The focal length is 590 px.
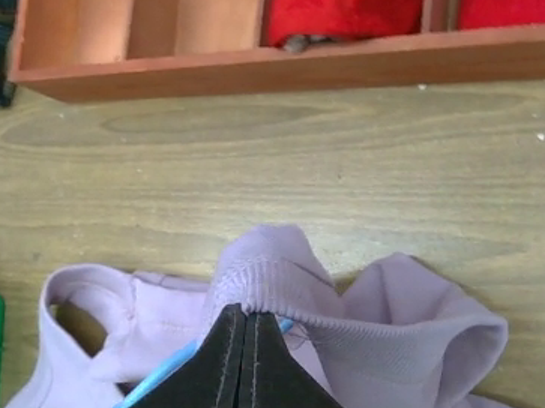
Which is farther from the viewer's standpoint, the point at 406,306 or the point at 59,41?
the point at 59,41

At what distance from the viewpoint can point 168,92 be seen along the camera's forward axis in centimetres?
36.7

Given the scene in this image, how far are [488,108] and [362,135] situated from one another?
0.213 ft

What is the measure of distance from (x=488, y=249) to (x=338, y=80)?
0.116m

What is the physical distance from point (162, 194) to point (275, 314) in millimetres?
241

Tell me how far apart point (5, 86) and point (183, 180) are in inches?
6.70

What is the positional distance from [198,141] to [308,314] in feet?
0.731

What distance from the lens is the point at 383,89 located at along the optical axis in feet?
1.049

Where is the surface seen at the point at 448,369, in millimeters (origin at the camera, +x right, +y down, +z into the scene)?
(78, 73, 255)

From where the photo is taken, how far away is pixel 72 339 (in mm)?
349

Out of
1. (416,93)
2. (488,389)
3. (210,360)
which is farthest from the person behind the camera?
(416,93)

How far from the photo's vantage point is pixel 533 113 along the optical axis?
0.286 meters

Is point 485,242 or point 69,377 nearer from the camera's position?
point 485,242

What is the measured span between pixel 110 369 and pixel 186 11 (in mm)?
224

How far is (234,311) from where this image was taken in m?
0.138

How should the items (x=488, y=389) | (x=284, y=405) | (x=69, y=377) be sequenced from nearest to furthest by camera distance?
1. (x=284, y=405)
2. (x=488, y=389)
3. (x=69, y=377)

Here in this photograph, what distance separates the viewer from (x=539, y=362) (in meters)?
0.268

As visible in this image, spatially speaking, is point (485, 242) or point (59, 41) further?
point (59, 41)

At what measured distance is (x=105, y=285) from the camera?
0.361 metres

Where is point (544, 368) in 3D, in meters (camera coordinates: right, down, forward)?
(0.126, 0.076, 0.267)

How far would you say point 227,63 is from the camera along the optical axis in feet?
1.010

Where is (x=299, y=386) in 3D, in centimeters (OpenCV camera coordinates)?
(0.4, 2.8, 9.0)

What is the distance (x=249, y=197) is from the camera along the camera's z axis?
1.131ft
